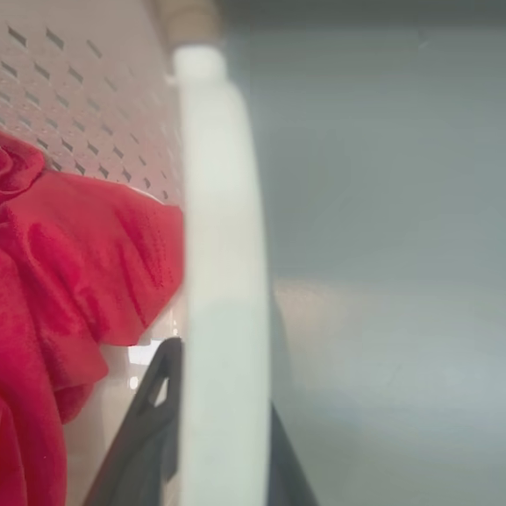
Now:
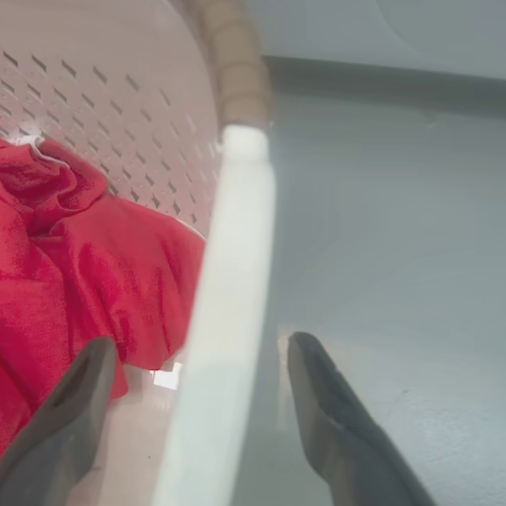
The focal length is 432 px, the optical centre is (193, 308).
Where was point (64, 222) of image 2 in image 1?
[6, 206]
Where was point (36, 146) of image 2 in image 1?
out of view
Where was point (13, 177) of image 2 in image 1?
out of view
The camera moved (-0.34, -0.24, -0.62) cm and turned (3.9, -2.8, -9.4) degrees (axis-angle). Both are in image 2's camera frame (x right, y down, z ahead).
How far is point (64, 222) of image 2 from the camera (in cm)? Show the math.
In image 1: (6, 206)
Lens distortion: small
With the camera's turn undone = (6, 206) rotated by (-3.9, 2.8, 9.4) degrees = (49, 212)
Parallax in x = 49 − 64 = -15 px
Pixels from centre = 49 − 193 = -144 px
Depth = (focal length × move right − pixels from centre × move ahead) / parallax = (432 × (-0.34) − (-144) × (-0.62)) / (-15) = (-146.88 − 89.28) / (-15) = -236.16 / (-15) = 15.7 cm
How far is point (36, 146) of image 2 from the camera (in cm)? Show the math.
In image 1: out of view, so can't triangulate
Depth by eye ≈ 15.9 cm
